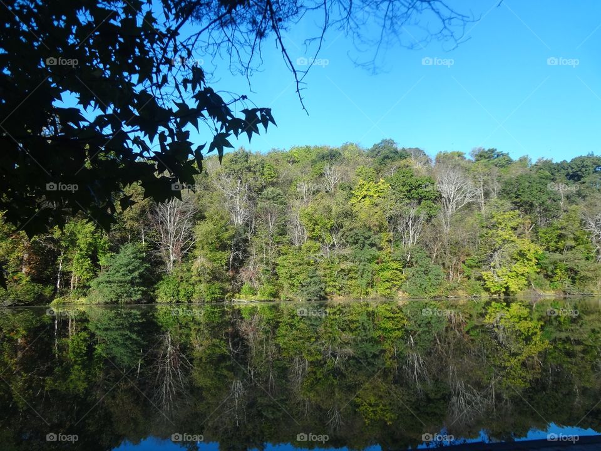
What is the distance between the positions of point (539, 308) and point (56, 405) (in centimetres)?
2186

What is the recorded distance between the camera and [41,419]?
16.6ft

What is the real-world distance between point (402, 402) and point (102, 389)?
476 centimetres

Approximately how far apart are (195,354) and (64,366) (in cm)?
249

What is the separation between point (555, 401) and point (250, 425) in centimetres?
459

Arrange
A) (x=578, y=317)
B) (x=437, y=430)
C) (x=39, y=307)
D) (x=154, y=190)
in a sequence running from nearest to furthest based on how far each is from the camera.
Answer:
1. (x=154, y=190)
2. (x=437, y=430)
3. (x=578, y=317)
4. (x=39, y=307)

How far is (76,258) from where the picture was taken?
77.2ft

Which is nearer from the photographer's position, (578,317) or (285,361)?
(285,361)

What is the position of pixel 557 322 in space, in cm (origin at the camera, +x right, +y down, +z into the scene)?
(946, 358, 1420)

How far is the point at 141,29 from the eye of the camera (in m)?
2.21

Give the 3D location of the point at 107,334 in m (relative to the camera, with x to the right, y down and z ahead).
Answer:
(-5.86, 3.30, 11.70)

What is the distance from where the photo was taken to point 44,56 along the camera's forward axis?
2.12m

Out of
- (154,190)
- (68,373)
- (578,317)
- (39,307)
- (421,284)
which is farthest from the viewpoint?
(421,284)

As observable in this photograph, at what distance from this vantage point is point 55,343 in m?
10.0

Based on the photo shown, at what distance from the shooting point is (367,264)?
28297mm

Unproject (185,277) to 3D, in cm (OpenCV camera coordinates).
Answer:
(-764, 343, 2564)

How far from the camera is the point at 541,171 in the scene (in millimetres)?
38625

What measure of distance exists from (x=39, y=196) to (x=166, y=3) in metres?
1.41

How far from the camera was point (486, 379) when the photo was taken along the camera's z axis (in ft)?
22.2

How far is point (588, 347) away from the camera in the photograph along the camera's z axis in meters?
9.75

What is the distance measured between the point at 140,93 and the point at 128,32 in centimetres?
41

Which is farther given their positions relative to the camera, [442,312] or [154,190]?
[442,312]

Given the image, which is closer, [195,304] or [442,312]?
[442,312]
